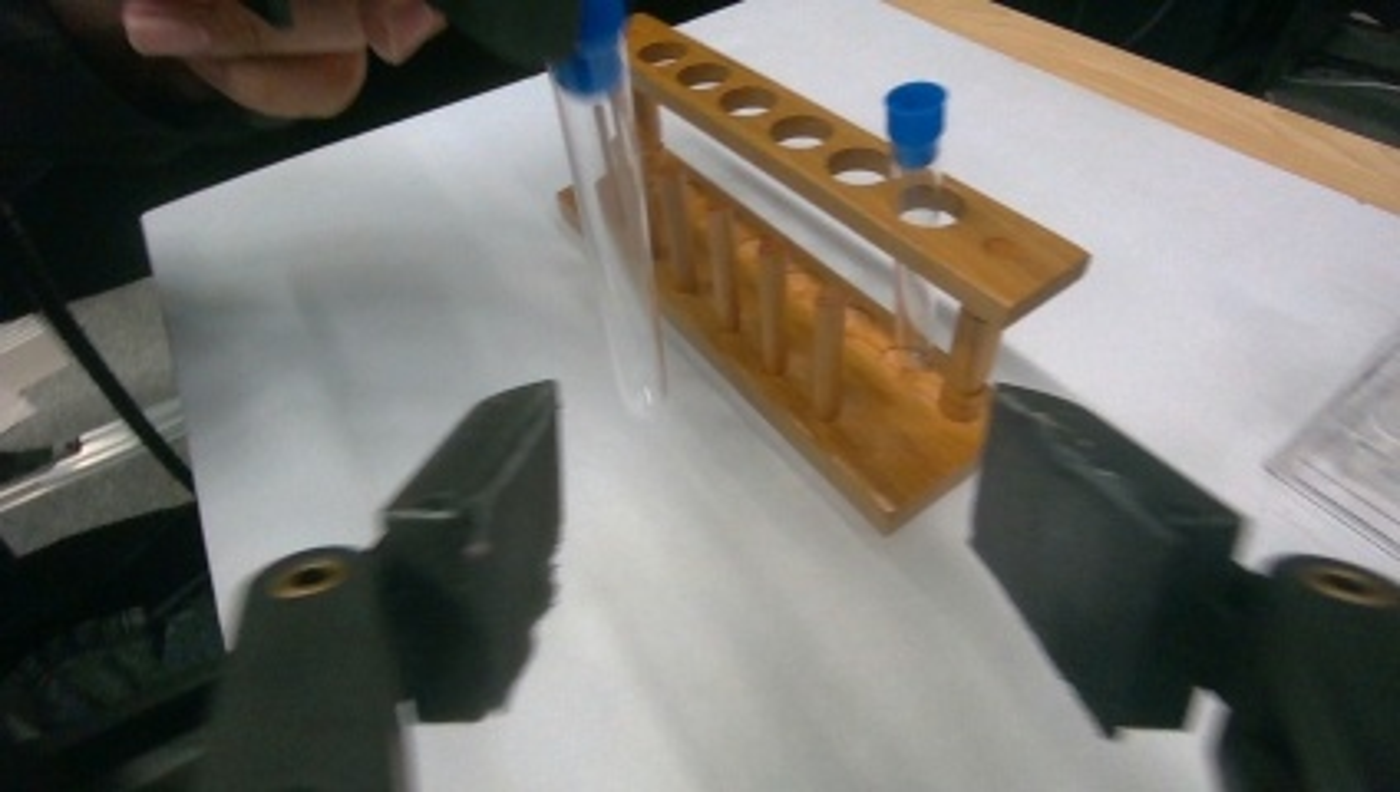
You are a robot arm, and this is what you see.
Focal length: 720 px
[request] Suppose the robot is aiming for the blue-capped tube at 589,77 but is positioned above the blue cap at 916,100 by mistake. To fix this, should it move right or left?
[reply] left
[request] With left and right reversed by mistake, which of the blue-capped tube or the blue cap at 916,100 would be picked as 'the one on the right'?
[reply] the blue-capped tube
